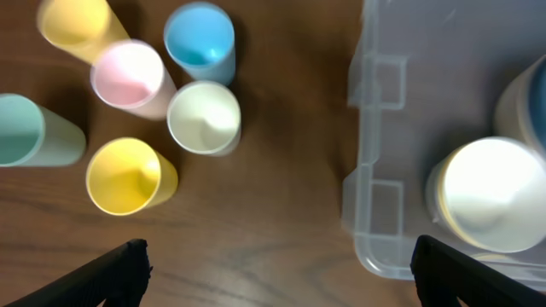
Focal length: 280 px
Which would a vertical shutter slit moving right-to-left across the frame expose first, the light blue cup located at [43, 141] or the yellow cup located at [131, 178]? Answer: The yellow cup.
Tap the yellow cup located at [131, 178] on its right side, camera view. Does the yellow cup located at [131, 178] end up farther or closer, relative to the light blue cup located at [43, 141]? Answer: Closer.
